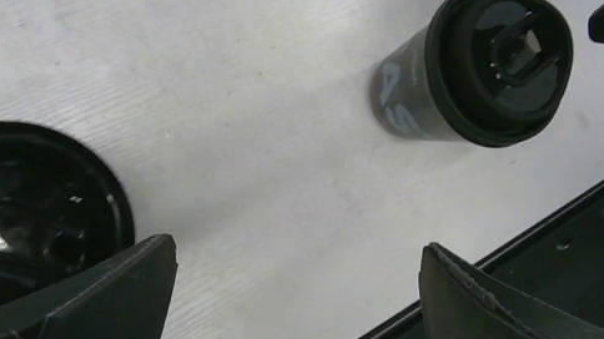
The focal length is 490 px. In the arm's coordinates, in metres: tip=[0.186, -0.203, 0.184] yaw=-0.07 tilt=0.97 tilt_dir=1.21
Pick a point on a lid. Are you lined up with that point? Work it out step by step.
Lid: at (21, 210)
Where the gripper would land if lowered vertically: (203, 227)
Error right in the image ~ -0.088 m
Error up in the image ~ 0.011 m
Image right, in the arm's axes = (cos(yaw), sin(yaw)) = (cos(-0.07), sin(-0.07)) = (0.998, -0.070)
Image up, in the arm's axes = (-sin(yaw), cos(yaw)) = (0.070, 0.998)
Move = error right * image right + error up * image up = -0.088 * (0.998, -0.070) + 0.011 * (0.070, 0.998) = (-0.087, 0.017) m
Goal = tip + move = (0.186, -0.203) + (-0.087, 0.017) = (0.099, -0.186) m
Distance to move = sqrt((-0.087)**2 + 0.017**2) = 0.089 m
Lined up (within 0.02 m)? 0.089 >= 0.02, so no
